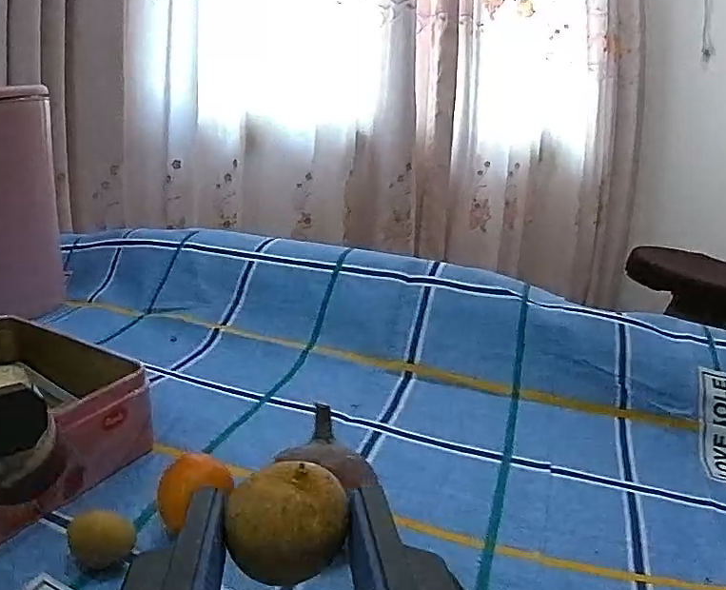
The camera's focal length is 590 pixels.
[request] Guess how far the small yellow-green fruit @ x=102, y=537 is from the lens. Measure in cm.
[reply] 20.4 cm
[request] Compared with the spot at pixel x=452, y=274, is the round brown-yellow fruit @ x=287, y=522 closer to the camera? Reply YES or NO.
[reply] YES
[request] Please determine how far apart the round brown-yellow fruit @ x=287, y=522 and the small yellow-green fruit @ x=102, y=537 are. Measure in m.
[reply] 0.145 m
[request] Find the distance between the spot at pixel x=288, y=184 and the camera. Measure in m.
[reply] 1.352 m
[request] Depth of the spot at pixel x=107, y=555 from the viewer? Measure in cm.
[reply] 20.3 cm
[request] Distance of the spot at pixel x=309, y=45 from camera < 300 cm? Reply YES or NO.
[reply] YES
